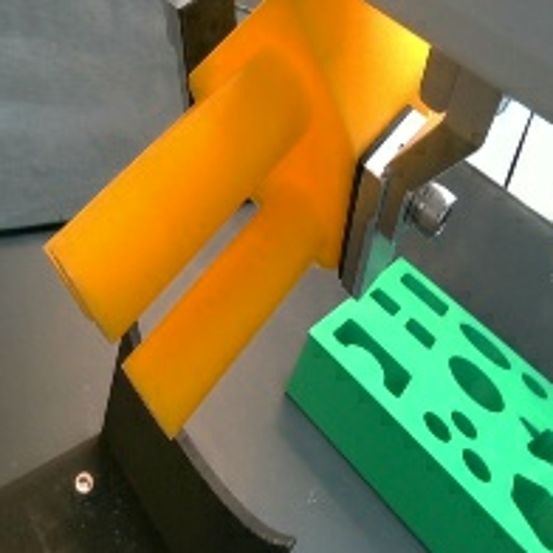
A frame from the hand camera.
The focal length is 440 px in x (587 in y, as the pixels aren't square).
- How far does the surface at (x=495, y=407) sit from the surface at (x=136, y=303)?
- 39.2 centimetres
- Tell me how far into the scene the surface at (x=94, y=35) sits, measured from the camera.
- 42.5 centimetres
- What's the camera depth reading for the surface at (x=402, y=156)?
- 11.5 centimetres
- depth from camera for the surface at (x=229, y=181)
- 11.1 centimetres
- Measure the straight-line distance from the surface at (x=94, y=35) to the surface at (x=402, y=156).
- 40.7 centimetres
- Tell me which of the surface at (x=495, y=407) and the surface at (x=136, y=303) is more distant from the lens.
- the surface at (x=495, y=407)
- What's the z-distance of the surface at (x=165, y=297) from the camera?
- 38.0 centimetres
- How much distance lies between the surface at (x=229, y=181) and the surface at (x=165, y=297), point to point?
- 28.5 centimetres
